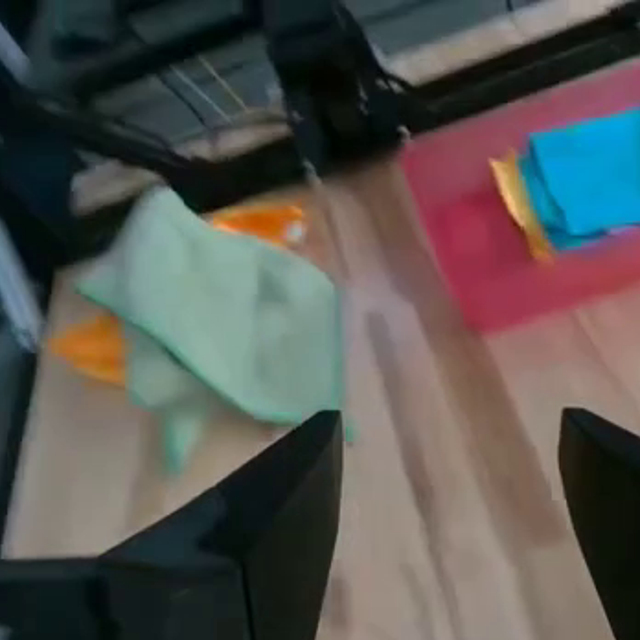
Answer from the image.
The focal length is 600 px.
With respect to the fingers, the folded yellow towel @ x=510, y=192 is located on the right.
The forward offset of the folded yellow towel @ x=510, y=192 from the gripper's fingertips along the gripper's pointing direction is 438 mm.
